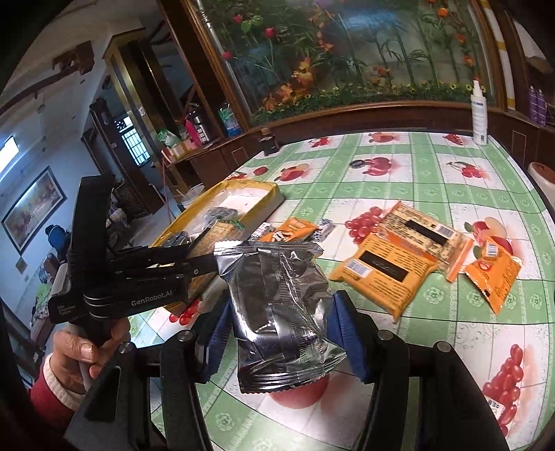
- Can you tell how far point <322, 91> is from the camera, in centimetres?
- 110.8 cm, roughly.
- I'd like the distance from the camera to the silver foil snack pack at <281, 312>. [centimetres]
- Maybe 10.3 cm.
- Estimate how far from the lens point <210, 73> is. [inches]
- Close to 50.5 in.
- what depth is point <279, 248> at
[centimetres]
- 13.8 cm from the camera.
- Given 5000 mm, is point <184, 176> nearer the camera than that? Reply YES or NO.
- YES
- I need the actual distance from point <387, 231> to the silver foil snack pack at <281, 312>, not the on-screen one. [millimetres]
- Estimated: 194 mm.
